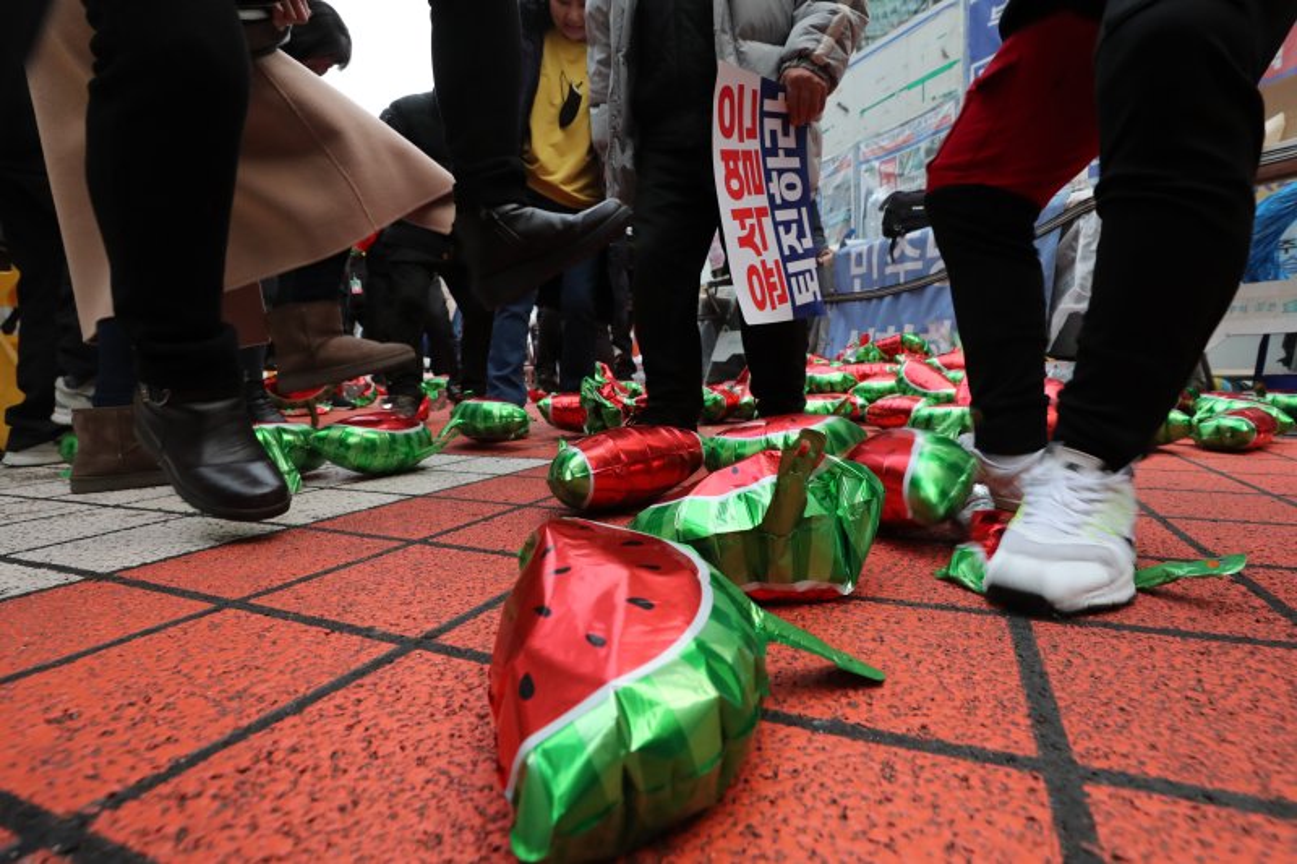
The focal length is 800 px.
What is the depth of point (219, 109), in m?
1.042
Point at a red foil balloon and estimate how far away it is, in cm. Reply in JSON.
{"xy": [623, 467], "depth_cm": 125.8}
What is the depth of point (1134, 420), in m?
0.871
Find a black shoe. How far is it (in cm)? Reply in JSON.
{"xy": [530, 245], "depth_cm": 131.9}
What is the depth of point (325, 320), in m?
1.724
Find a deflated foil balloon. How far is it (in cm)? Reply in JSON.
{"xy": [623, 688], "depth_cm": 50.8}
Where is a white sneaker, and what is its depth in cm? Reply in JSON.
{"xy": [1069, 537], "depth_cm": 84.7}
